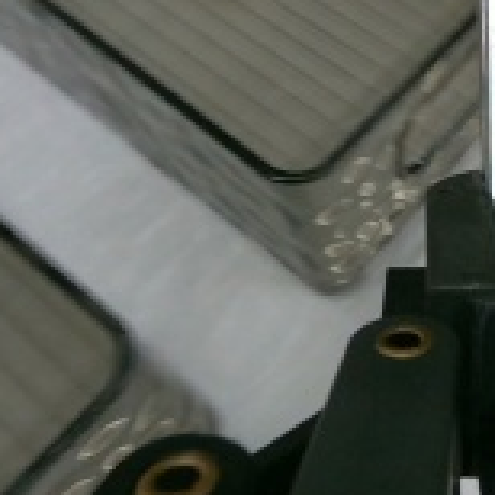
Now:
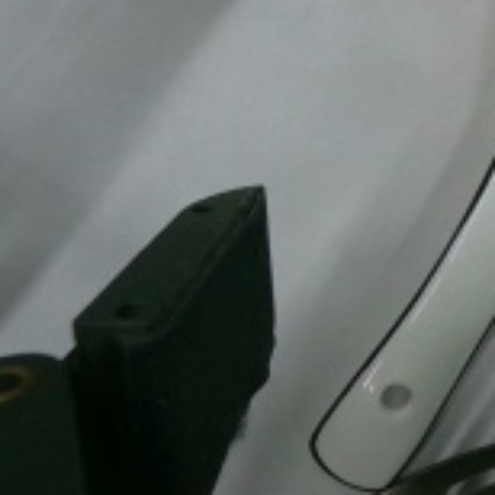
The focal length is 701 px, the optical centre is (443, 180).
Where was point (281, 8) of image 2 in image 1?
hidden
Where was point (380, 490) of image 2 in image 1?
out of view
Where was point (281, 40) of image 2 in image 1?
hidden
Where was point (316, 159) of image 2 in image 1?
hidden
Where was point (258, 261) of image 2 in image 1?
on the gripper
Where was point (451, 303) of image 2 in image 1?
out of view
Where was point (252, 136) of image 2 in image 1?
hidden
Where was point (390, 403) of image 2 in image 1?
out of view
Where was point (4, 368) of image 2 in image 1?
on the gripper
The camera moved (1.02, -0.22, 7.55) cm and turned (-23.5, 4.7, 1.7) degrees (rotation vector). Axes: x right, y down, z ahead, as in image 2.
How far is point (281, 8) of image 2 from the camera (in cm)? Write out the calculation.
Match in image 1: hidden, so can't triangulate
Estimated depth ≈ 14.1 cm
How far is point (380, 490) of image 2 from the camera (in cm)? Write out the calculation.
Match in image 1: out of view, so can't triangulate
Estimated depth ≈ 13.2 cm
